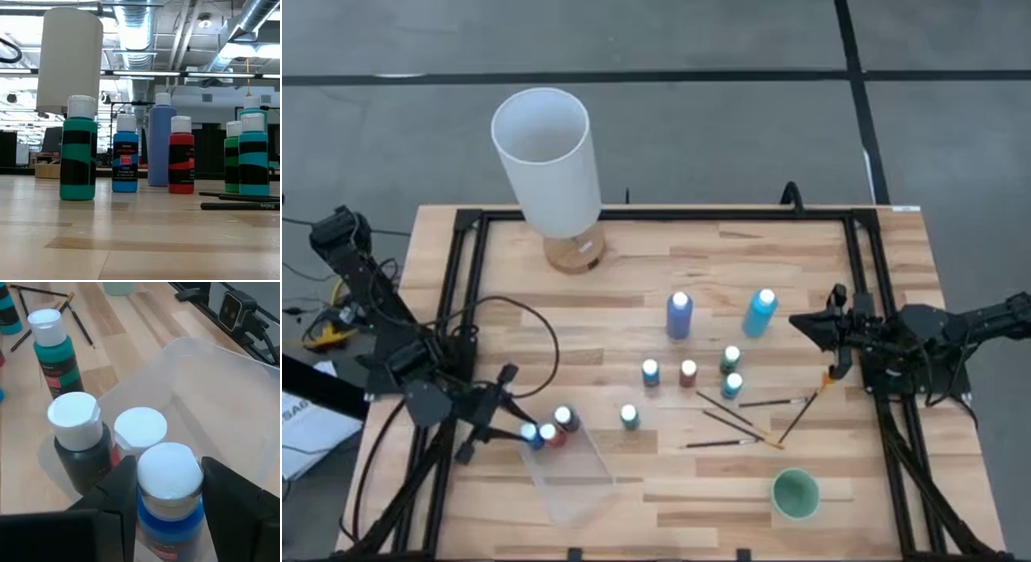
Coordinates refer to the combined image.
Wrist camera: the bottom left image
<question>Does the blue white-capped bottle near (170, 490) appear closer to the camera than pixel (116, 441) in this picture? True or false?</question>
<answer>True</answer>
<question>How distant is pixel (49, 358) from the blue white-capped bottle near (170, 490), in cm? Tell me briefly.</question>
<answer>The blue white-capped bottle near (170, 490) and pixel (49, 358) are 18.0 cm apart.</answer>
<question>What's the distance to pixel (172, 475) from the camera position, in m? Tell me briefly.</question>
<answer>The depth of pixel (172, 475) is 0.094 m.</answer>
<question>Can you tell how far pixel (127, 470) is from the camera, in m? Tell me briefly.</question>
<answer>Pixel (127, 470) has a depth from the camera of 0.089 m.</answer>
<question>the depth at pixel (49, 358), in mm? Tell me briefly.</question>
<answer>Looking through the camera, pixel (49, 358) is about 225 mm away.</answer>
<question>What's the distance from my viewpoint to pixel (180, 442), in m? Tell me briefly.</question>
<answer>The camera is separated from pixel (180, 442) by 0.243 m.</answer>
